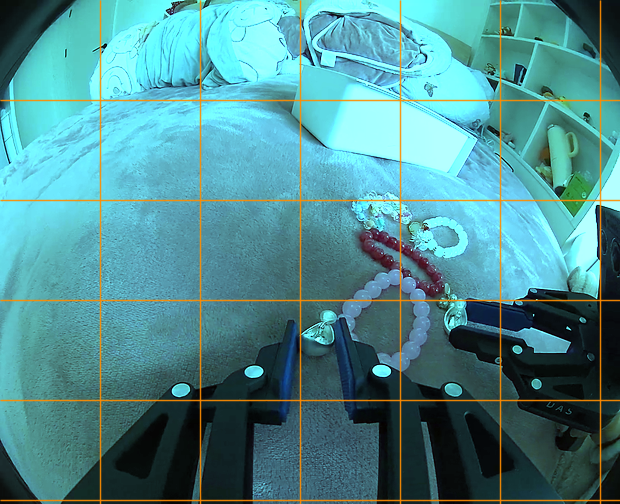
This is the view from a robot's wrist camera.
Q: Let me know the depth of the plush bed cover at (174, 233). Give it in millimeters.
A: 117 millimeters.
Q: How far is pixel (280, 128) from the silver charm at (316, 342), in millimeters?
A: Around 260 millimeters.
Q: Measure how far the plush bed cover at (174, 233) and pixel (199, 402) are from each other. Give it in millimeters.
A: Just about 93 millimeters.
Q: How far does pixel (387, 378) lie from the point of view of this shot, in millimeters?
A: Around 69 millimeters.
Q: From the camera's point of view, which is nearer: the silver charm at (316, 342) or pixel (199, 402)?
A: Pixel (199, 402) is the nearer one.
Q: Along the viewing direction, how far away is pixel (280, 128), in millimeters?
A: Close to 260 millimeters.
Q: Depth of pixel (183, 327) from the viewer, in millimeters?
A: Roughly 94 millimeters.
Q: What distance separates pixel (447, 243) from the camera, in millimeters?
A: About 220 millimeters.
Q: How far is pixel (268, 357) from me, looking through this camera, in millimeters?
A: About 86 millimeters.
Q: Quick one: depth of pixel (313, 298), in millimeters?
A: The depth is 141 millimeters.
